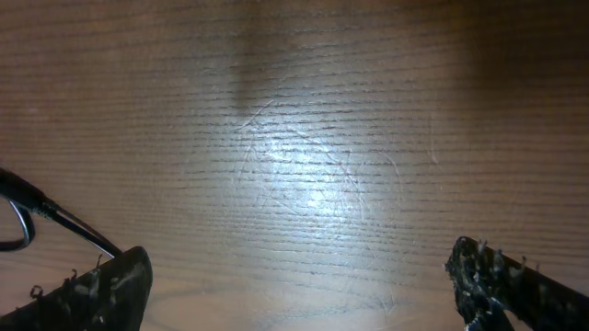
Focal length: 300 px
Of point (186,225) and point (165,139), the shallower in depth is point (165,139).
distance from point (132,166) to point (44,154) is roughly 5.2 centimetres
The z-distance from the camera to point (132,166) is 15.7 centimetres.
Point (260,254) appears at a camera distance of 17.7 centimetres.
